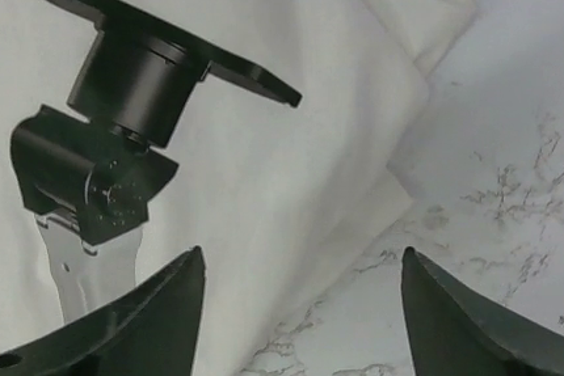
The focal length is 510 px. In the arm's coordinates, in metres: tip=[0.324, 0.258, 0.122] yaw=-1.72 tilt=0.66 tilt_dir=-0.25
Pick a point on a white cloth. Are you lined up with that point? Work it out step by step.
White cloth: pixel (282, 191)
Where the gripper would land if lowered vertically: (290, 207)
Error right in the image ≈ -0.004 m
Error up in the image ≈ 0.006 m
Image right, in the arm's axes = (cos(yaw), sin(yaw)) = (cos(-1.72), sin(-1.72)) = (-0.149, -0.989)
Image up, in the arm's axes = (-sin(yaw), cos(yaw)) = (0.989, -0.149)
Move = error right × image right + error up × image up = -0.004 × (-0.149, -0.989) + 0.006 × (0.989, -0.149) = (0.007, 0.003) m
Target = tip + move = (0.324, 0.258) + (0.007, 0.003) = (0.331, 0.261) m
Length of the move = √(0.007² + 0.003²) = 0.008 m
Lined up (within 0.02 m)? 0.008 < 0.02, so yes
